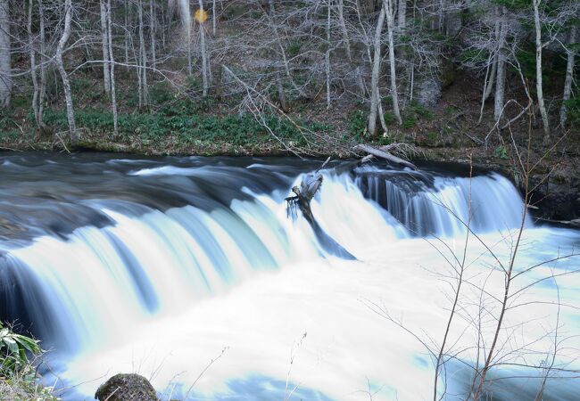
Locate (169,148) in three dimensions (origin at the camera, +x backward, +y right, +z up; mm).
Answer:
(-15617, -3669, 1596)

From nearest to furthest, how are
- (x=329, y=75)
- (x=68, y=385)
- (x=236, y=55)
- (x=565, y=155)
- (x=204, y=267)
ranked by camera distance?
(x=68, y=385) → (x=204, y=267) → (x=565, y=155) → (x=329, y=75) → (x=236, y=55)

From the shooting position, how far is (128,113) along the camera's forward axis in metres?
18.5

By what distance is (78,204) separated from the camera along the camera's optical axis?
7.84m

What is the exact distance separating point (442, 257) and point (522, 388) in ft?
13.7

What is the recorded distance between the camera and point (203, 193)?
970 cm

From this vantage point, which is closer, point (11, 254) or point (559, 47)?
point (11, 254)

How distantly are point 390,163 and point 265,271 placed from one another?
6137 millimetres

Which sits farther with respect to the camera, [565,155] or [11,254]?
[565,155]

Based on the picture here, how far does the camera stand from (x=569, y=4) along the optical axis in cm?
1396

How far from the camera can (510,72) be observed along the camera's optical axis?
18.0 meters

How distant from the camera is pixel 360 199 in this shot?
1138cm

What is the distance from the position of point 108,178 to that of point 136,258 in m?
4.09

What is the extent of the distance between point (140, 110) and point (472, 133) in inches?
453

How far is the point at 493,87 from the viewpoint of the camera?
710 inches

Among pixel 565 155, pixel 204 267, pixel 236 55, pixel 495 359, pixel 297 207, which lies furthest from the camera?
pixel 236 55

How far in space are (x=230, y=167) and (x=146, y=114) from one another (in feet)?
22.9

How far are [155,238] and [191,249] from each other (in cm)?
56

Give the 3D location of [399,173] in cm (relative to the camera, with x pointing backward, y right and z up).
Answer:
(-1217, 260, 65)

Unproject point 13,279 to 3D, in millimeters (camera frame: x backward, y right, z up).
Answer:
(-5406, -2922, -836)

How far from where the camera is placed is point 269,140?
15477 millimetres

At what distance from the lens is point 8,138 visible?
16.2 metres

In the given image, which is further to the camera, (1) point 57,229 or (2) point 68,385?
(1) point 57,229
